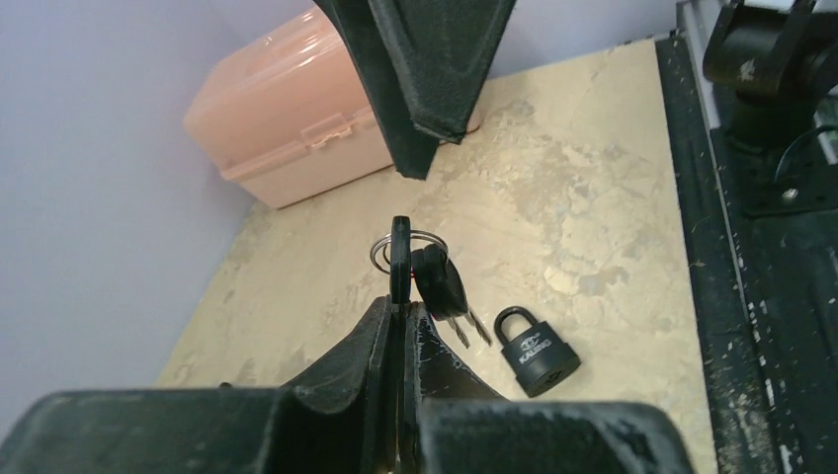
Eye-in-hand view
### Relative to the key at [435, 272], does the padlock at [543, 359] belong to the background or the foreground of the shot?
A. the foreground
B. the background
B

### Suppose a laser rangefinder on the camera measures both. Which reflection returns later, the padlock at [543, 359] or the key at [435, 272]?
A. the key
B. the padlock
B

